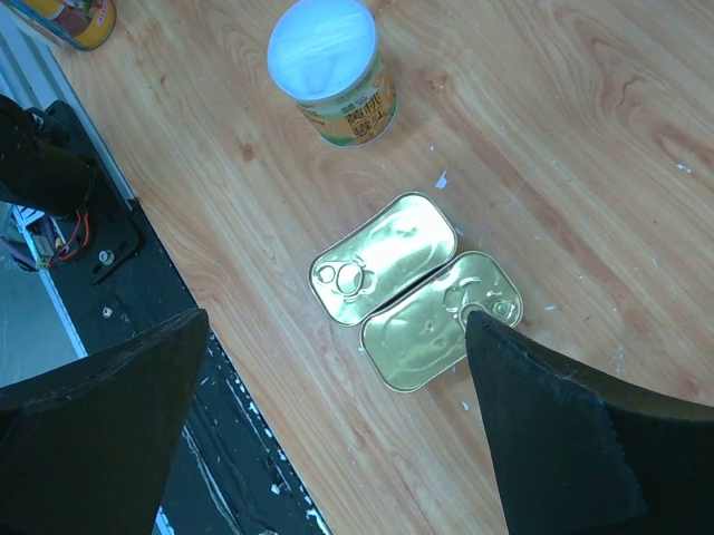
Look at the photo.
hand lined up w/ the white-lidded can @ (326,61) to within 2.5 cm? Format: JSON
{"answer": true}
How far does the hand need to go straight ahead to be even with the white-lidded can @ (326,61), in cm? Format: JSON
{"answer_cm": 20}
